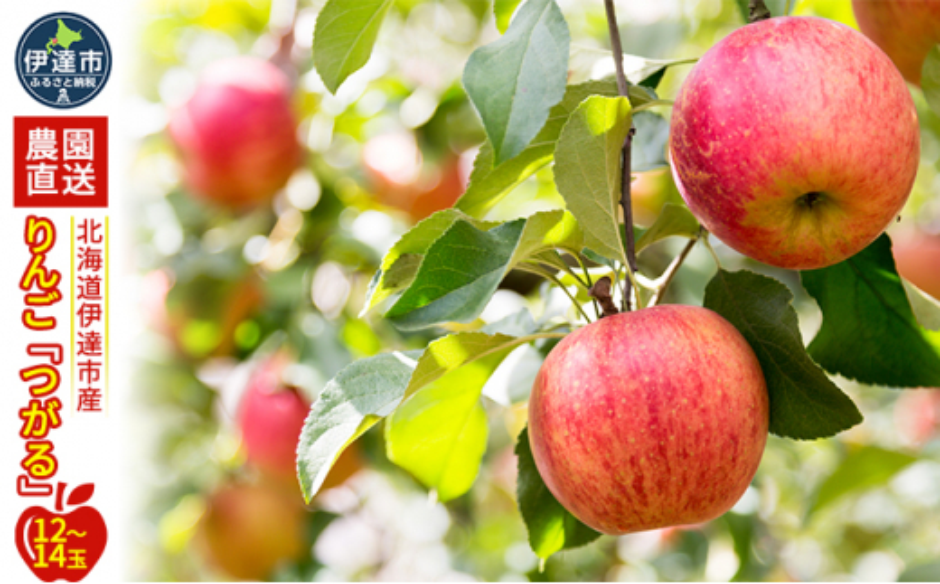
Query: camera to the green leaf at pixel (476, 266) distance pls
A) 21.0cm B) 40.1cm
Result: B
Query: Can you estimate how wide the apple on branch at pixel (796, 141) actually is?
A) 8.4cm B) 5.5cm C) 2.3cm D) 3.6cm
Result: A
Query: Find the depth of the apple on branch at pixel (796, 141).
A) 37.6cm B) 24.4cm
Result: A
